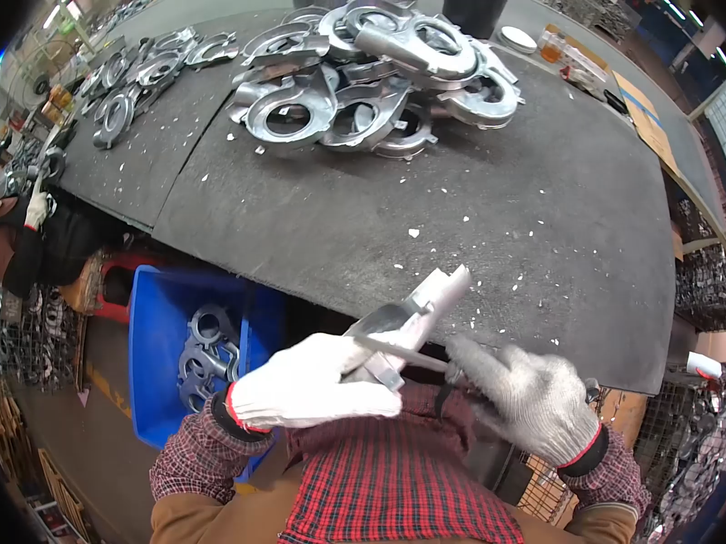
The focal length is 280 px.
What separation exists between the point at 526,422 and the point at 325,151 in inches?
18.99

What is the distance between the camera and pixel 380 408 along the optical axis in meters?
0.20

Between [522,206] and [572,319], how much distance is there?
0.22 m

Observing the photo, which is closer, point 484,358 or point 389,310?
point 484,358

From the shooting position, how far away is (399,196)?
0.43 meters

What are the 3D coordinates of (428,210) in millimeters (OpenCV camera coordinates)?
(103, -98, 428)

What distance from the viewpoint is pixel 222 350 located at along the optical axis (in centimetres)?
81.2

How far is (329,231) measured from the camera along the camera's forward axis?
423 millimetres

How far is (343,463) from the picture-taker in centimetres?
25.3

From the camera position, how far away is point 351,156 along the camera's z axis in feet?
1.48

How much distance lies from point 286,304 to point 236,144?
0.40 meters

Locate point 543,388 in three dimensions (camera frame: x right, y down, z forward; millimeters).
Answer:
(152, 99, 186)

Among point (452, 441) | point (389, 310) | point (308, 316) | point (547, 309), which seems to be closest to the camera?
point (389, 310)

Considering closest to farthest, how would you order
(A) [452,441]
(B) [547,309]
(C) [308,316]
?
1. (B) [547,309]
2. (A) [452,441]
3. (C) [308,316]

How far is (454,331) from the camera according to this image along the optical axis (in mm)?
391

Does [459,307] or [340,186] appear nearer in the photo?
[459,307]

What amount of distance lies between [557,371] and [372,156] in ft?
1.37

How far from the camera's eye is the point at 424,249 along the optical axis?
41.7cm

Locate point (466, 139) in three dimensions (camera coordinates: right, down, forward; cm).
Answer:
(19.4, -25.2, 46.2)

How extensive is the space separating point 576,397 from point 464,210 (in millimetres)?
331

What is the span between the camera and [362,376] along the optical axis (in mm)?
221

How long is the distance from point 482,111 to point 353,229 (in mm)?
285

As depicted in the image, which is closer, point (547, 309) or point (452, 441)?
point (547, 309)
